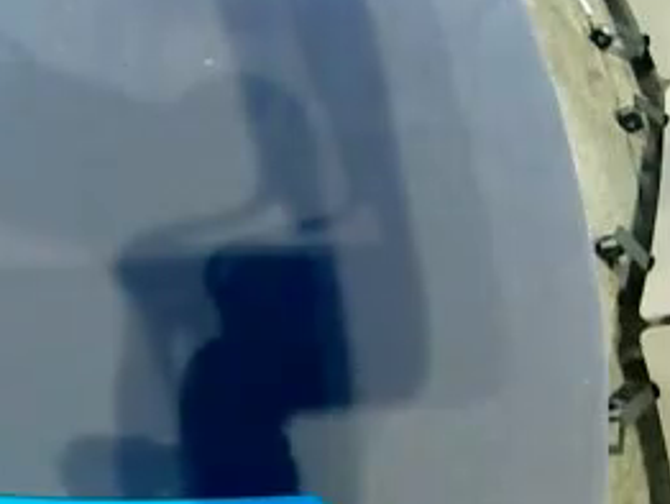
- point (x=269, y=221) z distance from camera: 33.6 cm
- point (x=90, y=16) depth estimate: 34.6 cm
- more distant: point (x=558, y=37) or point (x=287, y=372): point (x=558, y=37)
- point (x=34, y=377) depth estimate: 27.8 cm
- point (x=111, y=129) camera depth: 32.7 cm
